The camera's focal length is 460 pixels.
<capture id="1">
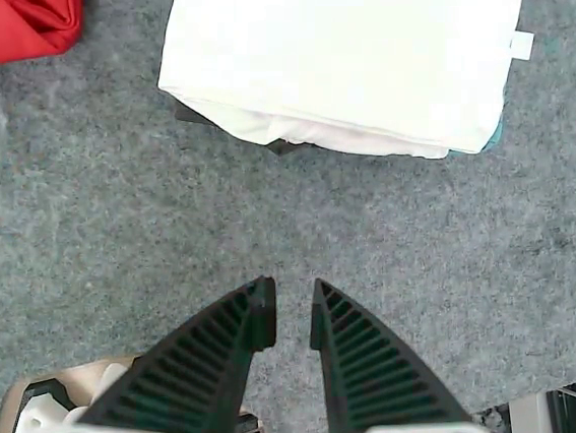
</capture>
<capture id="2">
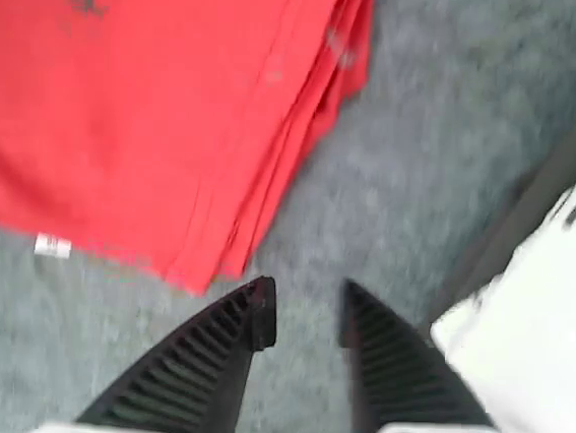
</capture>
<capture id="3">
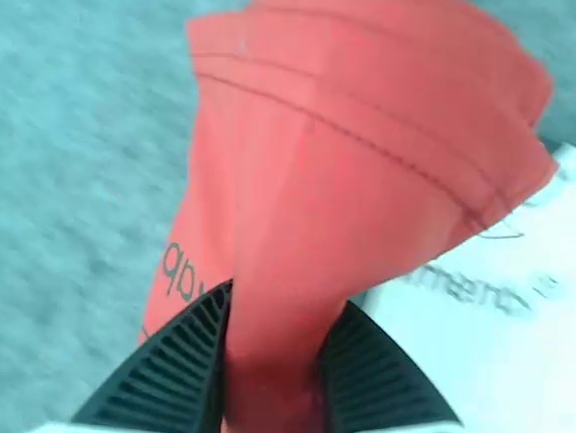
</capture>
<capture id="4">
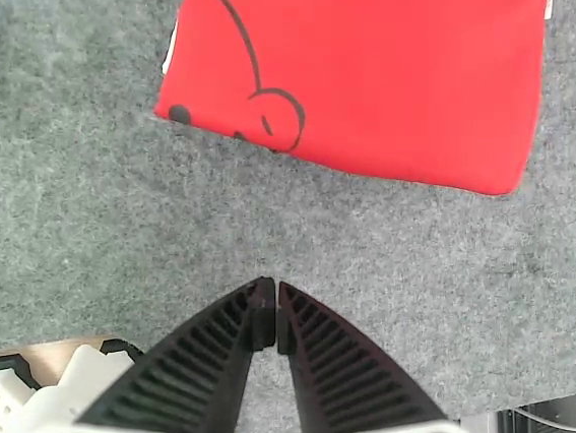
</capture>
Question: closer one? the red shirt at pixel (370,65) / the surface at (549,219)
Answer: red shirt at pixel (370,65)

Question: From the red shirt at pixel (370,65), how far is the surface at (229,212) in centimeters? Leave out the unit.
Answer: 11.5

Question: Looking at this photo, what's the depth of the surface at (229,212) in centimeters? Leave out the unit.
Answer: 25.3

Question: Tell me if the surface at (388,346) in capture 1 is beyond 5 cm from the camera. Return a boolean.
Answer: true

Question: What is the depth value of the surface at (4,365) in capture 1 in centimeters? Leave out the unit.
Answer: 24.6

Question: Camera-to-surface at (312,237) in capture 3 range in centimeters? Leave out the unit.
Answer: 10.1

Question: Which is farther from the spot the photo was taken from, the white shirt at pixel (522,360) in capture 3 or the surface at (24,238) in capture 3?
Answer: surface at (24,238) in capture 3

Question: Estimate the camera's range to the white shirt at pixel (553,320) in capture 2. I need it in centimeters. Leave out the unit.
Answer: 16.2

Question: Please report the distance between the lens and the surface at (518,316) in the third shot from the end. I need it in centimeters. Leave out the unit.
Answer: 16.3

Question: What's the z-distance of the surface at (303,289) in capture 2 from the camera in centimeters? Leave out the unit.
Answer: 22.0

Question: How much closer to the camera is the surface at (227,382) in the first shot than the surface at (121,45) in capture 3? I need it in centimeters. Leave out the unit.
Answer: 19.4

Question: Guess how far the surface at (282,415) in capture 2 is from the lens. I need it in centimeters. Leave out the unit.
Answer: 24.0

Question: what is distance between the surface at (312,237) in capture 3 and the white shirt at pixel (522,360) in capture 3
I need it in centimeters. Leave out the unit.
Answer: 18.1

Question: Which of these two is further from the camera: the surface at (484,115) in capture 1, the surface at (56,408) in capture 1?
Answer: surface at (56,408) in capture 1

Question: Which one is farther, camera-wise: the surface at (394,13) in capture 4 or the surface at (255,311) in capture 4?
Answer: surface at (394,13) in capture 4

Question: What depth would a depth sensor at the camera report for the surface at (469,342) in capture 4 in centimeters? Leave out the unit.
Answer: 29.9

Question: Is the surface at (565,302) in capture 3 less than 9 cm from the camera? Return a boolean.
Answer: false

